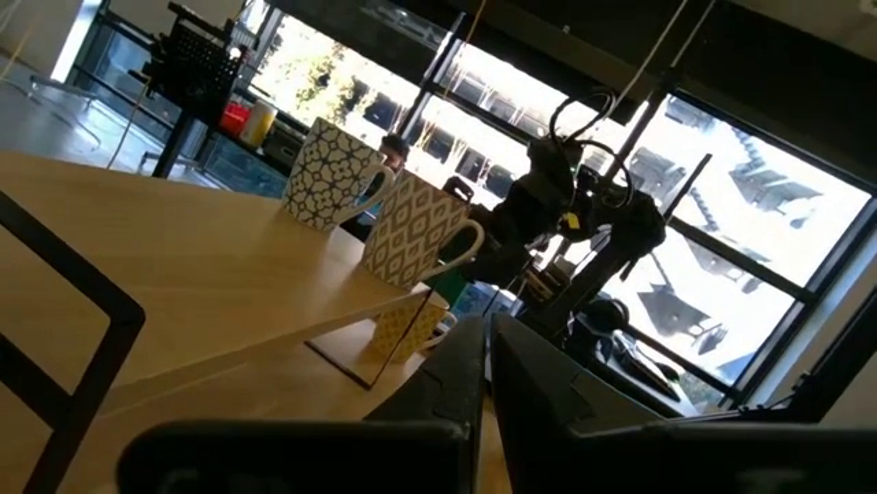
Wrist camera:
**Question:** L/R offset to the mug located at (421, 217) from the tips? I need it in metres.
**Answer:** 0.03m to the left.

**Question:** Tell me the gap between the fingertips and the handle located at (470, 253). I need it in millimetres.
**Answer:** 355mm.

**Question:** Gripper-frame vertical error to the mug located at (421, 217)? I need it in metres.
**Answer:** 0.06m down.

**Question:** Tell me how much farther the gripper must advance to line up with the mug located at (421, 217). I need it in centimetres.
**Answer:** 33cm.

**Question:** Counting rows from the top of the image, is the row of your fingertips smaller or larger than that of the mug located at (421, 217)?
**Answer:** Larger.

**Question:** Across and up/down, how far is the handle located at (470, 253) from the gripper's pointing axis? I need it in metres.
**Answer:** 0.02m to the right, 0.10m down.

